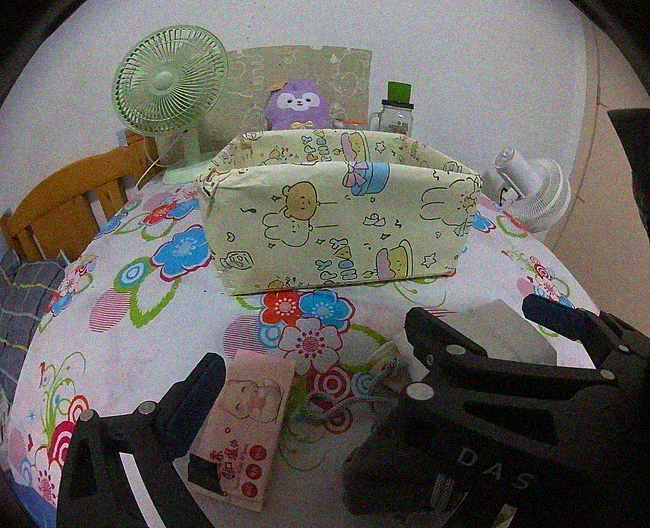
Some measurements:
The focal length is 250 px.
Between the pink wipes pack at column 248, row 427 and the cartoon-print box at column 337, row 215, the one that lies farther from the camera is the cartoon-print box.
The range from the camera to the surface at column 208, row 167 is 13.7 centimeters.
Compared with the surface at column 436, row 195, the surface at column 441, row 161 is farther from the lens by 3.7 centimeters.
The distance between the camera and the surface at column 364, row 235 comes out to 16.3 centimeters.
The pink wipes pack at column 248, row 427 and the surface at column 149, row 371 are 8.8 centimeters apart.
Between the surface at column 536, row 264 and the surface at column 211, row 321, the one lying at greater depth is the surface at column 536, row 264.
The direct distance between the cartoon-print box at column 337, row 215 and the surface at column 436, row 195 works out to 6.9 centimeters.
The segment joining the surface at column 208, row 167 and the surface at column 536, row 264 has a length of 36.2 centimeters.
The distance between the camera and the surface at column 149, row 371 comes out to 13.4 centimeters.
